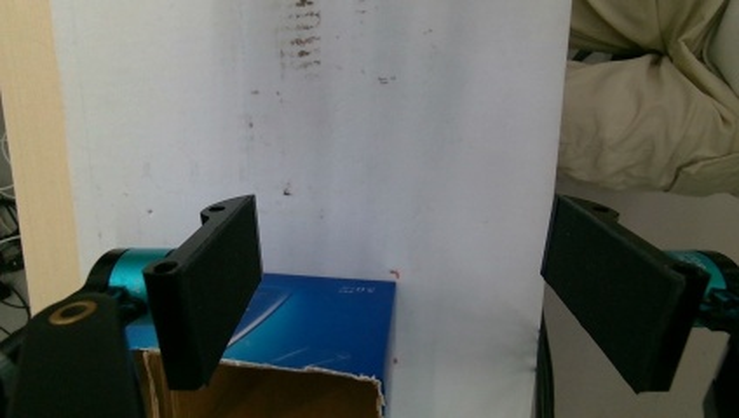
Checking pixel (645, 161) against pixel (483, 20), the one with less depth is pixel (483, 20).
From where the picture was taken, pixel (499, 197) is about 35.8 centimetres away.
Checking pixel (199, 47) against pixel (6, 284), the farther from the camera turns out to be pixel (6, 284).
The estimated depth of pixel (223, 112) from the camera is 37.8 centimetres.
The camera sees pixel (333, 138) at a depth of 36.9 centimetres.
